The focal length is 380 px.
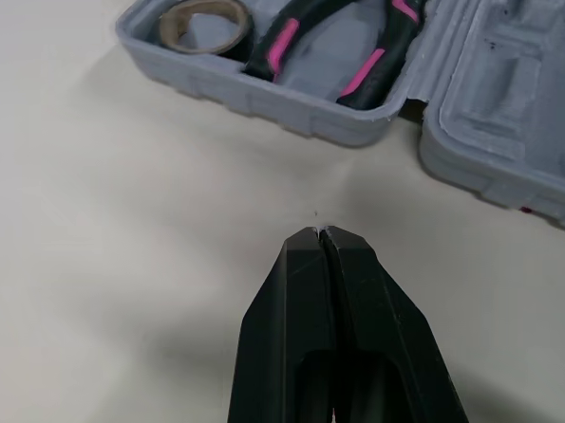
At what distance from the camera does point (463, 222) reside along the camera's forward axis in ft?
0.403

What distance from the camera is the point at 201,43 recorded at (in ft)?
0.515

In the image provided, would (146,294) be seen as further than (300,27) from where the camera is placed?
No

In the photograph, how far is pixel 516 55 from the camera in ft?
0.490

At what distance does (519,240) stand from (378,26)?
10.8 centimetres

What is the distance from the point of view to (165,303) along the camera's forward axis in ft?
0.378

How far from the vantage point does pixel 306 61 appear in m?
0.154

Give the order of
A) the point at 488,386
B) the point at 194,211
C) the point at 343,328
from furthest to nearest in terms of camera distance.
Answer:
the point at 194,211 → the point at 488,386 → the point at 343,328

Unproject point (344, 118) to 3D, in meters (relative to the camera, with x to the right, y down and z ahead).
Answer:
(0.021, -0.032, 0.126)

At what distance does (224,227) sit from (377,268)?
2.62 inches

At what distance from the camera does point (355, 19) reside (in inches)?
6.57

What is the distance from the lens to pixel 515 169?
0.108 metres

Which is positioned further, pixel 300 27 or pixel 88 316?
pixel 300 27

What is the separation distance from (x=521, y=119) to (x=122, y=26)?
161 millimetres

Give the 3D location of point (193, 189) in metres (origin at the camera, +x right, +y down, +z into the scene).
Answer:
(-0.032, -0.008, 0.134)

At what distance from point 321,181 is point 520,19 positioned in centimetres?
11.7

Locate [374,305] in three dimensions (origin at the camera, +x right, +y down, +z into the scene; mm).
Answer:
(16, 16, 64)

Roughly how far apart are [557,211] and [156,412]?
132 mm

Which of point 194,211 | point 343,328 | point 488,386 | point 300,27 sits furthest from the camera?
point 300,27

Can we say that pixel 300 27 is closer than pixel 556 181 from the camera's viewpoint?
No

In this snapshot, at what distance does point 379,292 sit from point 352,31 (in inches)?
5.30

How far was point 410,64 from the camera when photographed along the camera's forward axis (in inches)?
5.37

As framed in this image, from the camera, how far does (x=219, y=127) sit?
14.6 centimetres
